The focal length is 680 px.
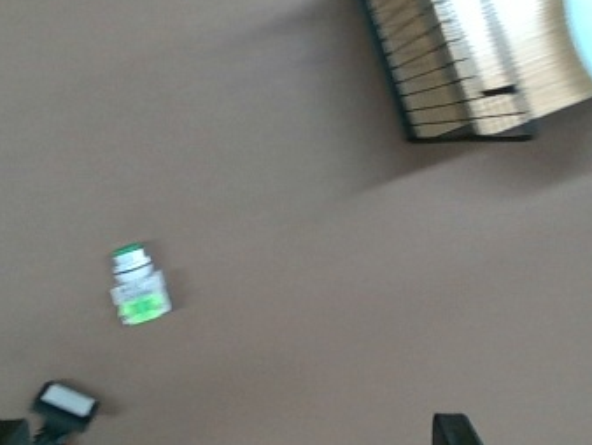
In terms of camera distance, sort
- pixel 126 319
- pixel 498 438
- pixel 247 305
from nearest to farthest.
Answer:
pixel 126 319 → pixel 247 305 → pixel 498 438

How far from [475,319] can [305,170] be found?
8.21 inches

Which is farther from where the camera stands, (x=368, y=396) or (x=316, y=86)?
(x=368, y=396)

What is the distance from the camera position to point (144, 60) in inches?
22.60

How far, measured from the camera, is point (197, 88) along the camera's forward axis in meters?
0.58

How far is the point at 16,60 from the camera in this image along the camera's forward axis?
0.56 metres

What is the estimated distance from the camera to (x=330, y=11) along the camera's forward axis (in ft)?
1.92

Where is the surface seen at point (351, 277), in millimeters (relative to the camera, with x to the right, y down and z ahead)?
(49, 49, 617)

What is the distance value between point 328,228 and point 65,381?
0.877 feet

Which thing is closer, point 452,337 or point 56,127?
point 56,127

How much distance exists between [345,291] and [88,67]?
29.9cm

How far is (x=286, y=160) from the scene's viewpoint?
1.961 ft

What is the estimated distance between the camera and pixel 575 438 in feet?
2.16

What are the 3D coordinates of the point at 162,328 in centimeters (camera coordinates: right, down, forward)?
(-11.9, 9.3, 60.4)

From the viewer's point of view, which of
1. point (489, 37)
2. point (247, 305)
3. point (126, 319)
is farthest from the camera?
point (247, 305)

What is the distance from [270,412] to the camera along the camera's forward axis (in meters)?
0.62

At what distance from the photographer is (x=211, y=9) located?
575 millimetres

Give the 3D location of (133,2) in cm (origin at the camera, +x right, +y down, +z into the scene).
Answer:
(-13.9, -18.9, 56.7)

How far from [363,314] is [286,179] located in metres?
0.14

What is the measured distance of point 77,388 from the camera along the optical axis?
23.73 inches

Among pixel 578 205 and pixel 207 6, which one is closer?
pixel 207 6

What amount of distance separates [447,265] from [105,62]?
352mm

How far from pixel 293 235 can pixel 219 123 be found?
118 millimetres
